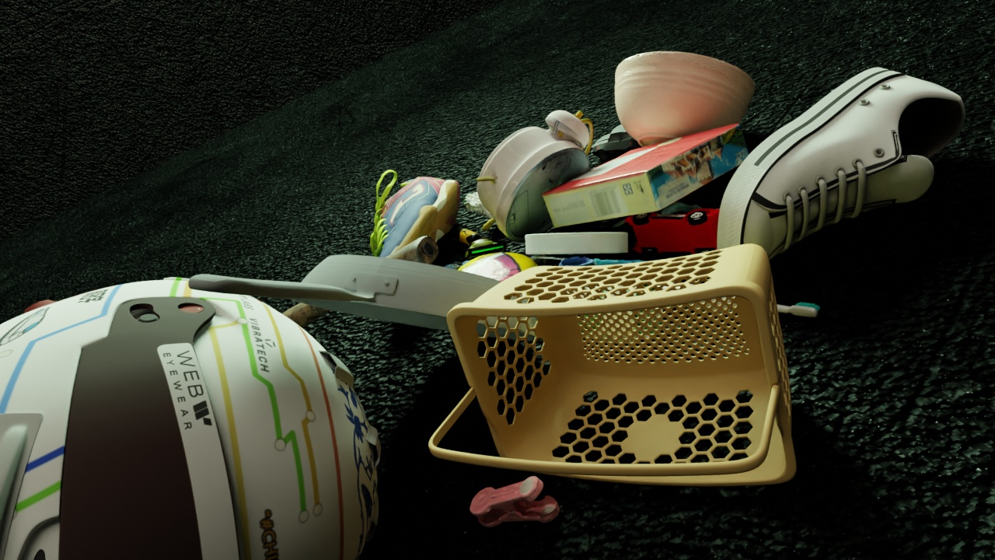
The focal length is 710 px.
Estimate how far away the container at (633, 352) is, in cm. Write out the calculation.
Edge pixels: (427, 441), (790, 423)
True size ~ 21.1 cm
Apparent size = sqrt((790 - 427)**2 + (441 - 423)**2) = 363 px
Depth = focal length * true size / apparent size = 710 * 21.1 / 363 = 41.3 cm
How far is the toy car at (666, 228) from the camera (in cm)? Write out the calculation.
Edge pixels: (625, 221), (719, 211)
True size ~ 8.4 cm
Apparent size = sqrt((719 - 625)**2 + (221 - 211)**2) = 95 px
Depth = focal length * true size / apparent size = 710 * 8.4 / 95 = 62.8 cm
